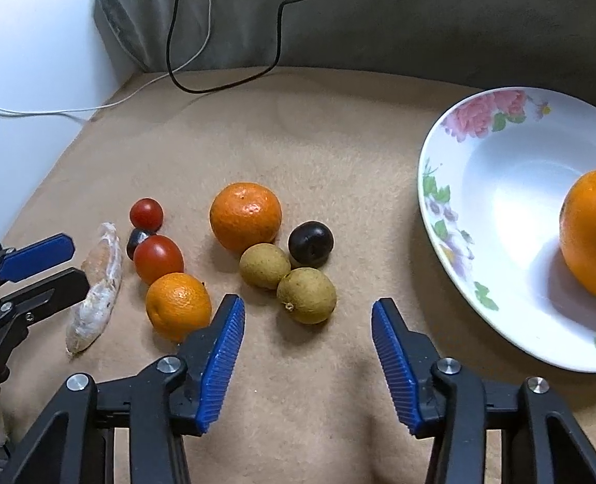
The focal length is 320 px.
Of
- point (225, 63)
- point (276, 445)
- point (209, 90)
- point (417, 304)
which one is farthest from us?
point (225, 63)

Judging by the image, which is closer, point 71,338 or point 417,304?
point 417,304

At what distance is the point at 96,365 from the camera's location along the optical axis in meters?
0.166

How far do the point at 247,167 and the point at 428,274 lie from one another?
0.144 metres

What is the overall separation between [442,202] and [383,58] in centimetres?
17.3

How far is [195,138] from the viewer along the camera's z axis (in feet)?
0.868

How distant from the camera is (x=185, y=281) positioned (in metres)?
0.155

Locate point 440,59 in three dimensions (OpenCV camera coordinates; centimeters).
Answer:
(11.7, -14.9, 21.1)

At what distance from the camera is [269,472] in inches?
4.57

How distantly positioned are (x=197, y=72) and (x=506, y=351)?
0.423 m

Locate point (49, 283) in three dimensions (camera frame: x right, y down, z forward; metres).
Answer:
(-0.123, 0.023, 0.122)

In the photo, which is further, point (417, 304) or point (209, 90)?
point (209, 90)

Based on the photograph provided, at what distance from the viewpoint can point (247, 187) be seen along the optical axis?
0.175 meters

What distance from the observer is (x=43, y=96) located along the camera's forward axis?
0.293 meters

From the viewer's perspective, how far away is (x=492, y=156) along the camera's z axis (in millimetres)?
161

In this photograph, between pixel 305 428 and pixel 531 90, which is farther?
pixel 531 90

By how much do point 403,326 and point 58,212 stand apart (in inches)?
13.68

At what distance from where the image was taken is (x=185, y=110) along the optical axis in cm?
30.0

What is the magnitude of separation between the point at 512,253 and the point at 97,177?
0.361 meters

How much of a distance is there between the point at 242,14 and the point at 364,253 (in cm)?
27.2

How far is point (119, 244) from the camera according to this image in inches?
8.62

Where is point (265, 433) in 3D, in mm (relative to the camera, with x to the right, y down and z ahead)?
(-15, 88, 128)

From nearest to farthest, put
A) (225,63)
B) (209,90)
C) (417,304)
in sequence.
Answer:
1. (417,304)
2. (209,90)
3. (225,63)
